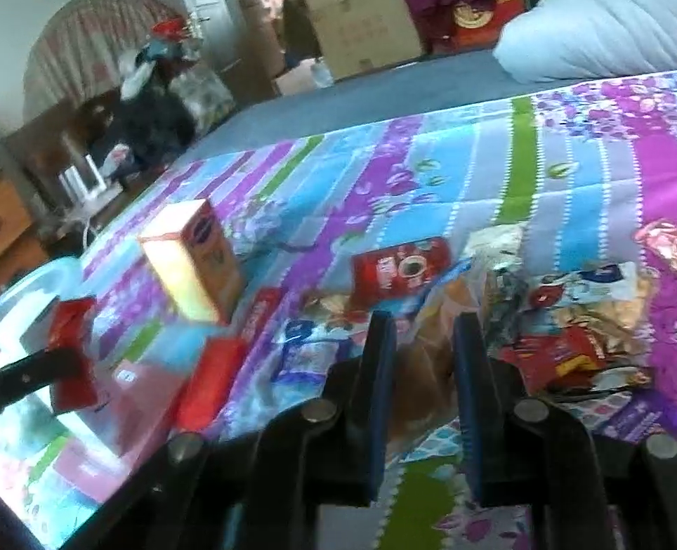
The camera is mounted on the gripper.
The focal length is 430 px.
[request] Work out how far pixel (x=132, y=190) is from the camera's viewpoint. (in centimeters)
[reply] About 171.7 cm.
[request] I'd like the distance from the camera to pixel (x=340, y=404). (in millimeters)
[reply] About 89 mm.
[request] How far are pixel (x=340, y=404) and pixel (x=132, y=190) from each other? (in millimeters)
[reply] About 1903 mm.
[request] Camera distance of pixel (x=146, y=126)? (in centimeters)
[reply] About 186.3 cm.
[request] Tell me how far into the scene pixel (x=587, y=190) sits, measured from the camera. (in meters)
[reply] About 0.458 m.
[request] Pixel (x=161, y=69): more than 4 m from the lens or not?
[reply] No.
